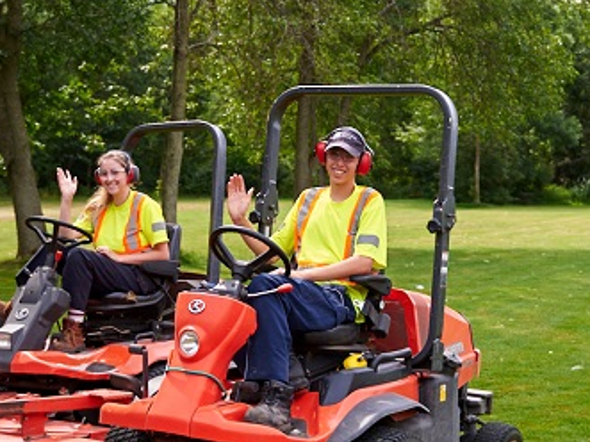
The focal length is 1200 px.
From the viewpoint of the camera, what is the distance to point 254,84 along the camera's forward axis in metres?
24.2

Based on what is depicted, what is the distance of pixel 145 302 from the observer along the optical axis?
29.3 feet

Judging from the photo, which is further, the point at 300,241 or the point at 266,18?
the point at 266,18

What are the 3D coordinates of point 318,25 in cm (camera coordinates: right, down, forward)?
(44, -366, 2257)

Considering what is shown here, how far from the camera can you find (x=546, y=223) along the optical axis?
3980 centimetres

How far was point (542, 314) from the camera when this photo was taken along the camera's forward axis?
15601 millimetres

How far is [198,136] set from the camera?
40088 millimetres

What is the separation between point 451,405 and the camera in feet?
21.7

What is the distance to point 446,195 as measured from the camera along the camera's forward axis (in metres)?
6.28

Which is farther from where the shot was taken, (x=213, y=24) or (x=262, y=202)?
(x=213, y=24)

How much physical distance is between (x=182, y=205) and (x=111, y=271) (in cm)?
3963

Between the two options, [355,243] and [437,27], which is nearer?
[355,243]

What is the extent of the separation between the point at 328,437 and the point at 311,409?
0.33 m

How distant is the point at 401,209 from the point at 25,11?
28.8 metres

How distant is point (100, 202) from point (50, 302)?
41.8 inches

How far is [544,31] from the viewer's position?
2746 cm

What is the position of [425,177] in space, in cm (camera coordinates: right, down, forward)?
(614, -206, 5642)

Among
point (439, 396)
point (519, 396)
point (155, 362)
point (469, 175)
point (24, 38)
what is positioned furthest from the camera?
point (469, 175)

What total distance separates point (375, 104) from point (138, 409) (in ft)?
84.2

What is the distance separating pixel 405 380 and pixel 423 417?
0.22m

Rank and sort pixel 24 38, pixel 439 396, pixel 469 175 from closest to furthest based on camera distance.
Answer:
pixel 439 396, pixel 24 38, pixel 469 175

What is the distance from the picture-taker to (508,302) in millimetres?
17062

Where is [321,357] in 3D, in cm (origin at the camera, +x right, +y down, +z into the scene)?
(14, 70, 626)
